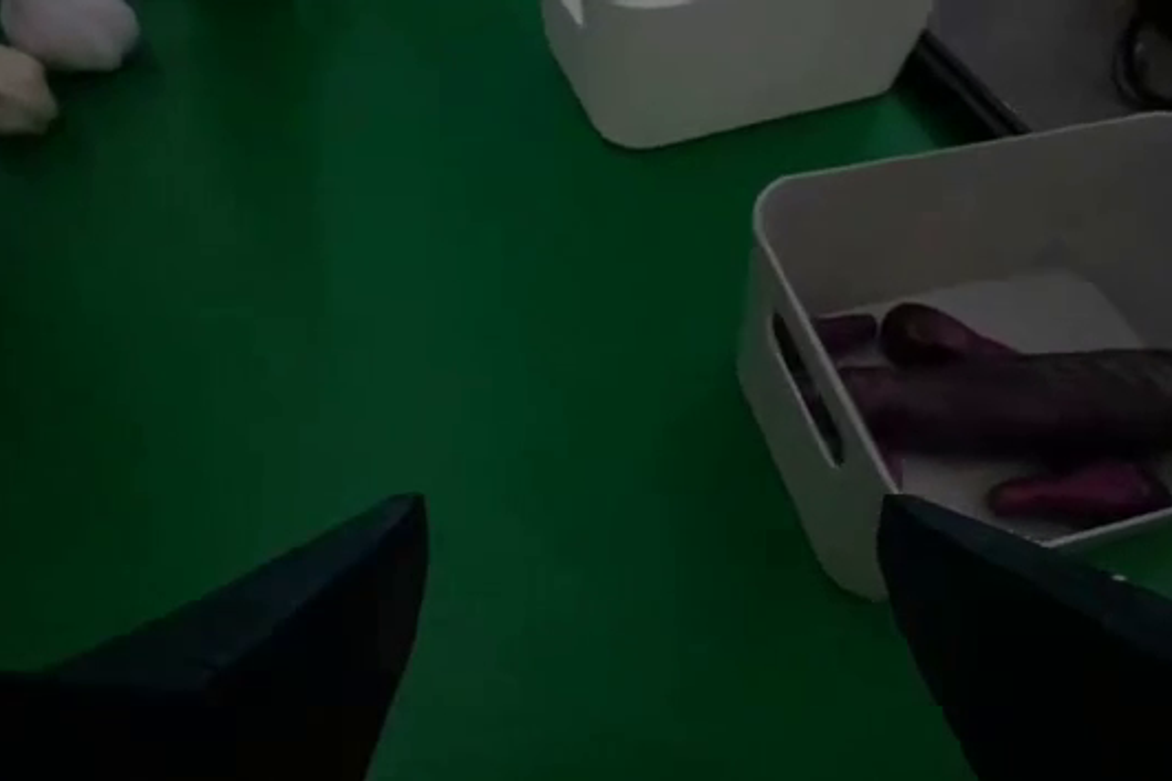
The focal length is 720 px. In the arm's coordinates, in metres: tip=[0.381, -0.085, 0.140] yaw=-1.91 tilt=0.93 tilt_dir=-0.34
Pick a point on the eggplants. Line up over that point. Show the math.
Eggplants: at (1031, 398)
Where the gripper would land: (629, 702)
Gap right in the image ≈ 0.145 m
Gap up in the image ≈ 0.096 m
Image right, in the arm's axes = (cos(yaw), sin(yaw)) = (cos(-1.91), sin(-1.91)) = (-0.333, -0.943)
Image up, in the arm's axes = (-sin(yaw), cos(yaw)) = (0.943, -0.333)
Move = gap right * image right + gap up * image up = 0.145 * (-0.333, -0.943) + 0.096 * (0.943, -0.333) = (0.042, -0.169) m
Target = tip + move = (0.381, -0.085) + (0.042, -0.169) = (0.423, -0.254) m
Distance to move = sqrt(0.042^2 + (-0.169)^2) = 0.174 m
Already lined up (within 0.02 m)? 0.174 >= 0.02, so no
